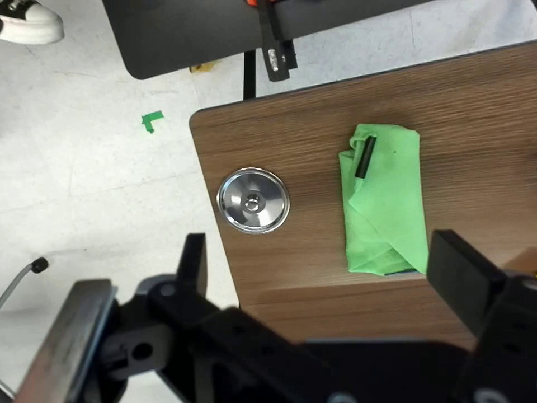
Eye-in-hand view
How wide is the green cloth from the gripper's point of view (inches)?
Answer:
3.8
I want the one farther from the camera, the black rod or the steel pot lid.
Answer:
steel pot lid
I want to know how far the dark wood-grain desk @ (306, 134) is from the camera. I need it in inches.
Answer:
20.5
